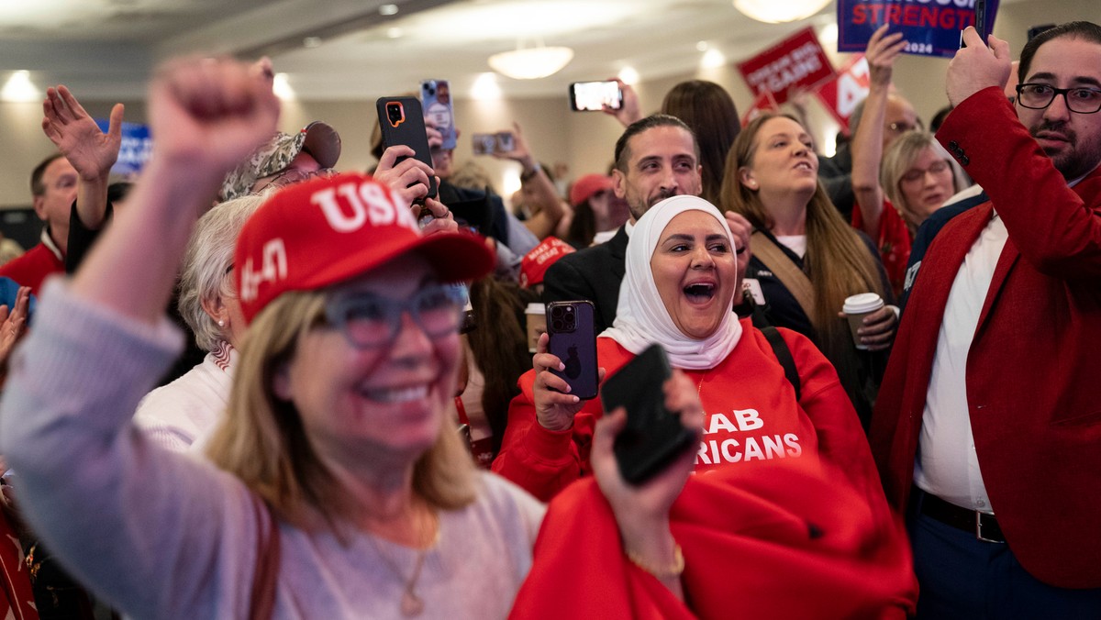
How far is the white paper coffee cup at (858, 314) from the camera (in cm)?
280.9
